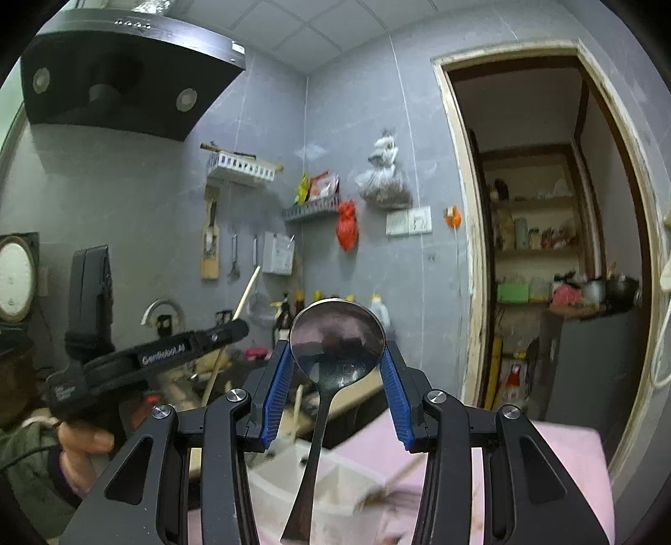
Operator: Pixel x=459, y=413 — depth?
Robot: around 65 millimeters
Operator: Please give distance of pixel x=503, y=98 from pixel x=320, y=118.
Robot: around 1351 millimeters
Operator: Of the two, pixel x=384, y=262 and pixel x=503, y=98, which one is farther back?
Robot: pixel x=503, y=98
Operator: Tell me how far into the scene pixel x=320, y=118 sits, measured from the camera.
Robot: around 1144 millimeters
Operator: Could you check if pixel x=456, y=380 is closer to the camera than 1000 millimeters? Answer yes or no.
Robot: yes
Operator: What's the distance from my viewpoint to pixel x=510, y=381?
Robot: around 1281 millimeters
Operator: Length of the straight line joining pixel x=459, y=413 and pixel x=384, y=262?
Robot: around 876 millimeters
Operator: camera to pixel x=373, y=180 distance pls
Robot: around 843 millimeters
